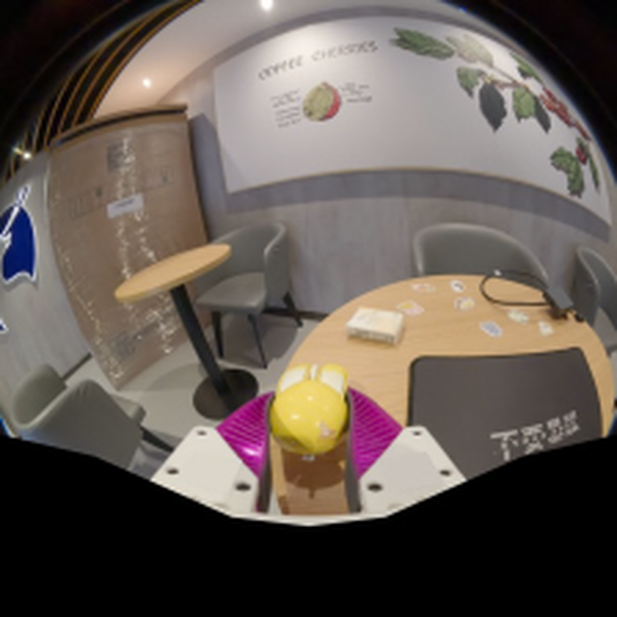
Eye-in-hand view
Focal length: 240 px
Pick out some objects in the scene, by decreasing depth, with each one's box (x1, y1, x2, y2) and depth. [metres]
1. gray chair: [196, 223, 303, 366]; 1.701 m
2. small sticker: [107, 193, 143, 218]; 1.198 m
3. gray chair: [413, 223, 548, 284]; 0.923 m
4. small sticker: [397, 300, 424, 317]; 0.356 m
5. small sticker: [454, 297, 474, 311]; 0.336 m
6. white box: [347, 308, 402, 344]; 0.305 m
7. small sticker: [479, 322, 501, 336]; 0.267 m

